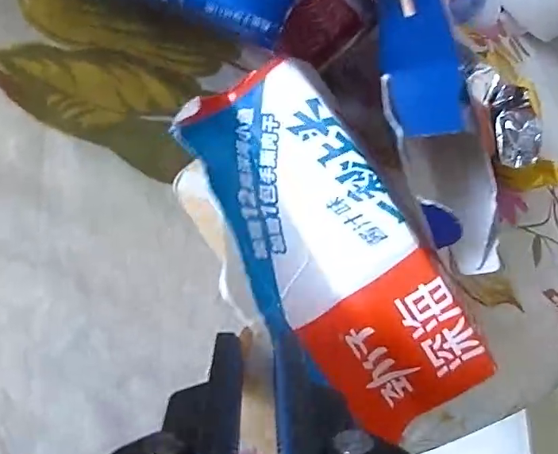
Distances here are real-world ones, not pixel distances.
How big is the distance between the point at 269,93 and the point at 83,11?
0.302 feet

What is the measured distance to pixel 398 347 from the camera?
127mm

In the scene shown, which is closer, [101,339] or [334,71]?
[101,339]

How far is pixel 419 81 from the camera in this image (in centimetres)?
12.9

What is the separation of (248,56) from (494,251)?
133 millimetres

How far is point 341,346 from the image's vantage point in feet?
0.425

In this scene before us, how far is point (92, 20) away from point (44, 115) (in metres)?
0.049

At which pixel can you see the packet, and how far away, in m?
(341, 243), 0.127 m

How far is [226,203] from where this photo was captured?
0.457 ft

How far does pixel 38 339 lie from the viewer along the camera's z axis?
0.125m

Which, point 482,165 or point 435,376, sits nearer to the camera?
point 435,376

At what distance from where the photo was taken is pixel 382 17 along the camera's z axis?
0.497 ft

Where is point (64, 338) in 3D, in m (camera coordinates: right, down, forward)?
(-0.062, 0.032, 0.130)

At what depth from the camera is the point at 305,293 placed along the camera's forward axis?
0.131 m

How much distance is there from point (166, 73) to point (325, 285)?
0.351 ft

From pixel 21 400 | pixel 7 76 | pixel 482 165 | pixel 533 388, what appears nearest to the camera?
pixel 21 400

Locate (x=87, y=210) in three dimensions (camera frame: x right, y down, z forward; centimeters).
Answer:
(-6.1, -0.5, 14.7)

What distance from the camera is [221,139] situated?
0.140 m
